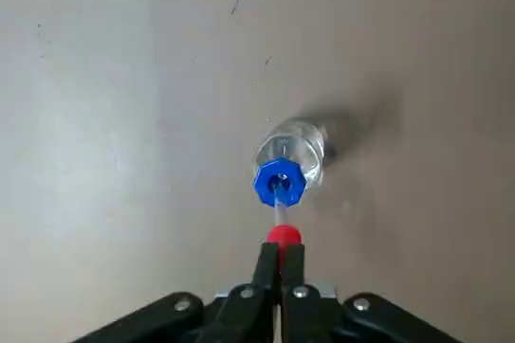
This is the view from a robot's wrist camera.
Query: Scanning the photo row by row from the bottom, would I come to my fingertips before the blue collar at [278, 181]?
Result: yes
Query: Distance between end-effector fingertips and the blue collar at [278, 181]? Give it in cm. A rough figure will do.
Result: 11 cm
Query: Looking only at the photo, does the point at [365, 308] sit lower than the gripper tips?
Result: yes
